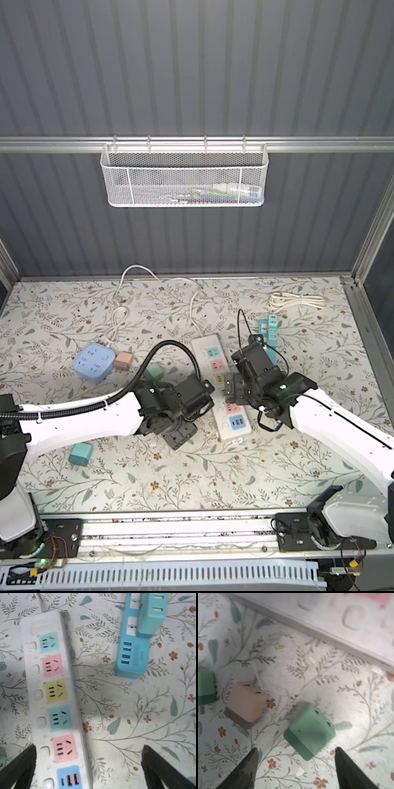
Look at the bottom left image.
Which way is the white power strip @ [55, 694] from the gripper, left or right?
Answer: For the white power strip @ [55, 694], it's left.
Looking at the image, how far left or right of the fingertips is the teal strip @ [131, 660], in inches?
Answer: It's 2.9 inches to the right.
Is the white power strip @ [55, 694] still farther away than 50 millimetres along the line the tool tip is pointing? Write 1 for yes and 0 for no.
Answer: 1
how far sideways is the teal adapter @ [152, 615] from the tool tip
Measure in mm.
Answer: Around 84 millimetres to the right.
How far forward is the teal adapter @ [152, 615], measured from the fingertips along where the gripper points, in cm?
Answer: The teal adapter @ [152, 615] is 10.6 centimetres ahead.
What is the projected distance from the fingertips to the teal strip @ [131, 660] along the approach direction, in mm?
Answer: I'd say 120 millimetres.
